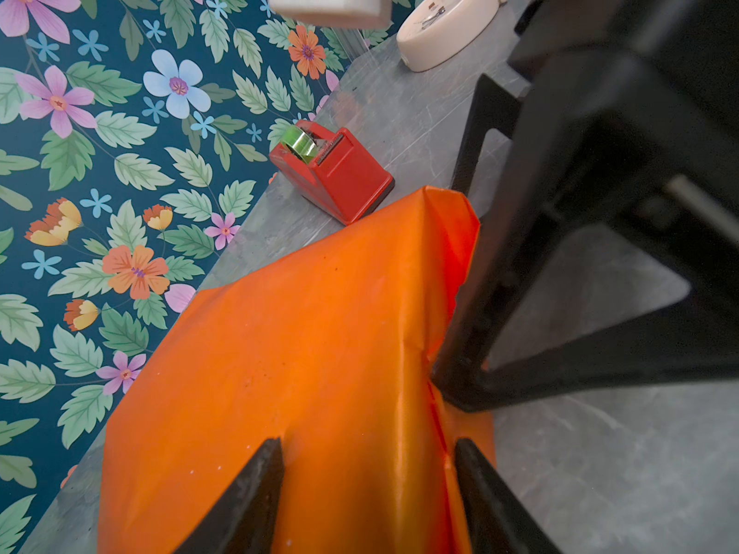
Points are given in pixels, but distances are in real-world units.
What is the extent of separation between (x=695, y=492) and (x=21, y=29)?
2.237ft

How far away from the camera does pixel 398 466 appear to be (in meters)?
0.076

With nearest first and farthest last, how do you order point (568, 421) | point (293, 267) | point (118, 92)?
point (568, 421), point (293, 267), point (118, 92)

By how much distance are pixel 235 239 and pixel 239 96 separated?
0.808 ft

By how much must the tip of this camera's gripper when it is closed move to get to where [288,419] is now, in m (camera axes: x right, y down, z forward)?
(-0.027, -0.006, 0.011)

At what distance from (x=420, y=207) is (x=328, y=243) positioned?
0.168 feet

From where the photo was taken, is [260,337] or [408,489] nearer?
[408,489]

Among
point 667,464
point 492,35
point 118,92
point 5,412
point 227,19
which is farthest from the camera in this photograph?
point 227,19

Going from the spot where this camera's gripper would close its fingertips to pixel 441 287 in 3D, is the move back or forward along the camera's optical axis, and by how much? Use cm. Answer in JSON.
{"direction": "forward", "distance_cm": 2.2}

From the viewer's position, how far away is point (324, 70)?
0.653m

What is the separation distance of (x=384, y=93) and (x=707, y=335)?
464mm

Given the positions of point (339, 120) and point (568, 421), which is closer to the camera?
point (568, 421)

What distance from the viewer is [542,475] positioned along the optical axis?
0.119 m

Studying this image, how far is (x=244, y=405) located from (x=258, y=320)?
0.041 meters

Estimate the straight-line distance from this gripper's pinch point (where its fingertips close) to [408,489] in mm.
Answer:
23

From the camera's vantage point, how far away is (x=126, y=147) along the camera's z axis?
444 millimetres

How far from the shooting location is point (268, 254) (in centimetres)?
38.9

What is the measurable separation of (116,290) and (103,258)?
45mm

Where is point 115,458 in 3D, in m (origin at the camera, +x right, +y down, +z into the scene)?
(-0.137, 0.091, 0.165)

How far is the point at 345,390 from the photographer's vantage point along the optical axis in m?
0.097

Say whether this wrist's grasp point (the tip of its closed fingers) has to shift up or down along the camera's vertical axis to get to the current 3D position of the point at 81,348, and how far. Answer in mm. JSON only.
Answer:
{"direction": "down", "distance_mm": 39}

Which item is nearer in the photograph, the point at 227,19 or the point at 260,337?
the point at 260,337

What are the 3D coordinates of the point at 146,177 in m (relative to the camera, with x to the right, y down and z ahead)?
(-0.330, -0.138, 0.460)

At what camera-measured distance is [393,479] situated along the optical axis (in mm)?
75

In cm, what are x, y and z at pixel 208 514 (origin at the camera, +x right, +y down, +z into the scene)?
(-3.4, 4.7, 6.5)

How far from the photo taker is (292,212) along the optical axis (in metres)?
0.411

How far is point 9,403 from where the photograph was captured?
37.6 centimetres
